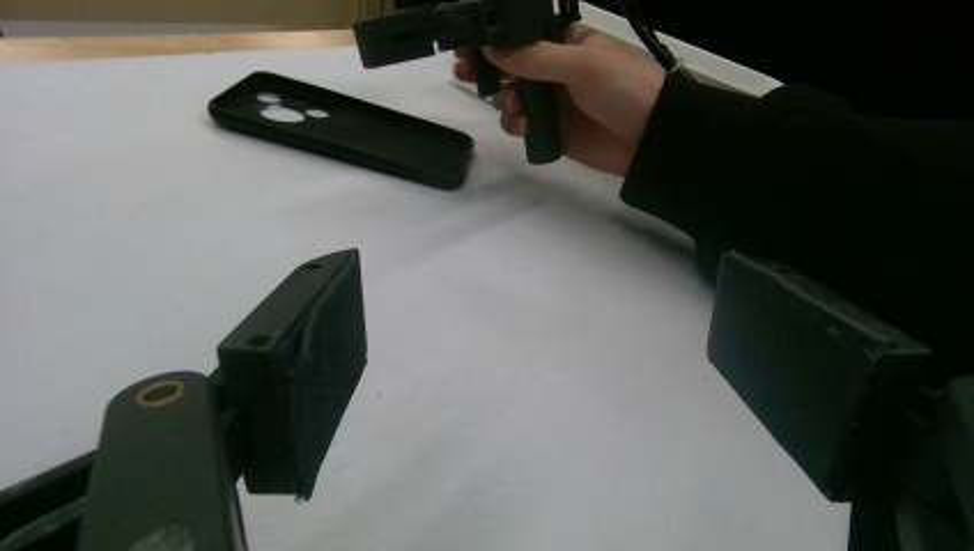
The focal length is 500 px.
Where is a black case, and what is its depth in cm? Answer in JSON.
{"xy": [350, 132], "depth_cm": 34.7}
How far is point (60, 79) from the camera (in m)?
0.309
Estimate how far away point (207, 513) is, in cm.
4.4
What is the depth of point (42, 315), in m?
0.180
